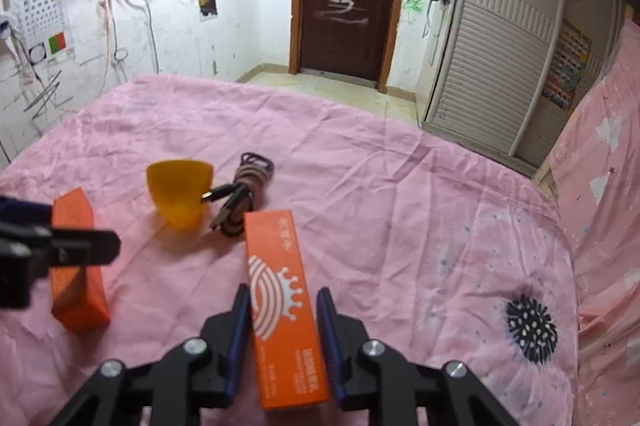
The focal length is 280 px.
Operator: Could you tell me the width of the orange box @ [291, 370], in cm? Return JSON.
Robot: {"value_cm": 2.2}
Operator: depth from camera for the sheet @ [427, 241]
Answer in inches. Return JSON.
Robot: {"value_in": 6.1}
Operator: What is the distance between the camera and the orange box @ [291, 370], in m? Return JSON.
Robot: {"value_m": 0.088}
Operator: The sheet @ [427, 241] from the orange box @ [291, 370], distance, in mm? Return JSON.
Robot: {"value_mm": 117}
